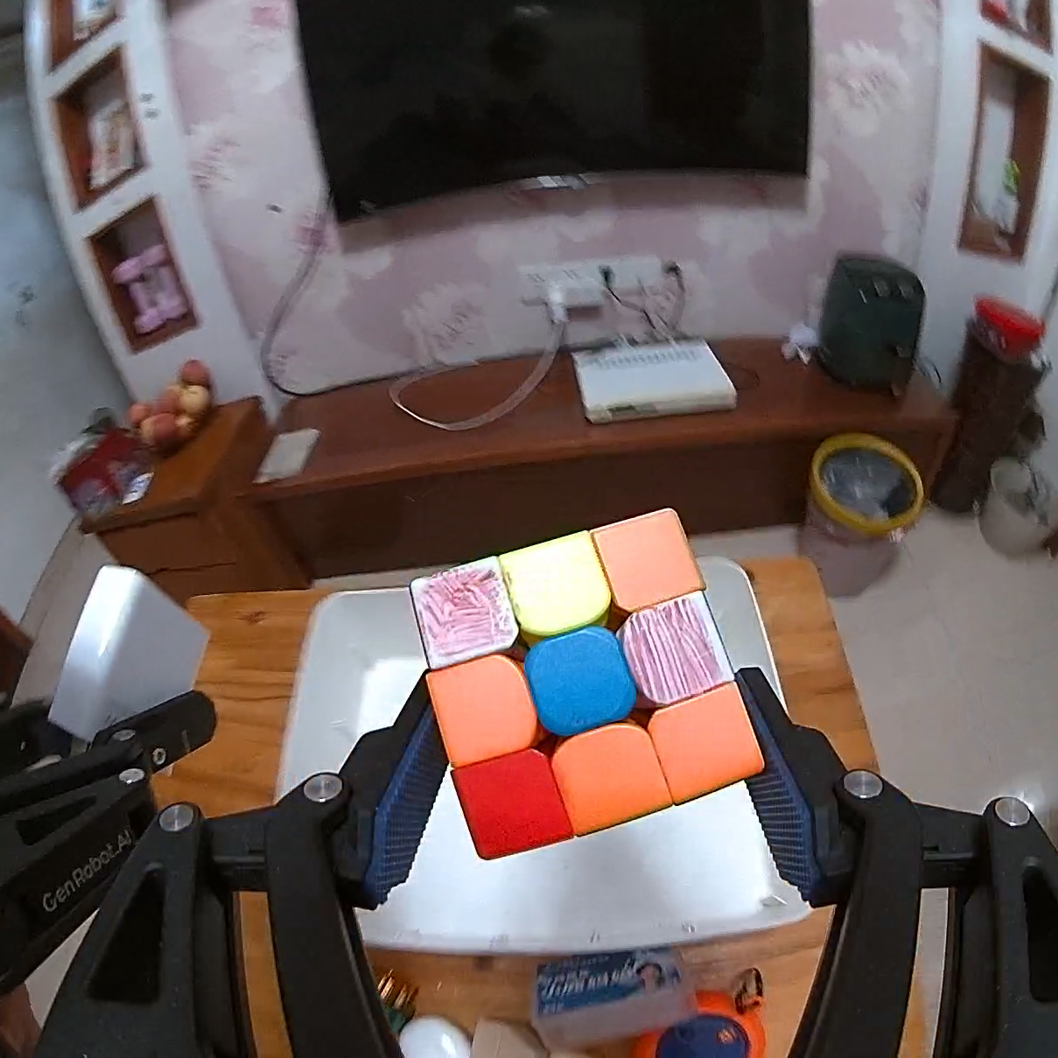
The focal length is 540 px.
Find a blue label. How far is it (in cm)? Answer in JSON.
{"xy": [607, 992], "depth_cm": 21.1}
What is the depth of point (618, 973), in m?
0.227
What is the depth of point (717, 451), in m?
1.121
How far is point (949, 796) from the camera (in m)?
0.838
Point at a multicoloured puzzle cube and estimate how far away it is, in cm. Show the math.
Location: (577, 682)
Opposite edges: (439, 726), (720, 639)
Apparent size = sqrt((720 - 439)**2 + (726 - 639)**2) = 294 px
Actual size ~ 5.2 cm
Depth = focal length * actual size / apparent size = 540 * 5.2 / 294 = 9.6 cm
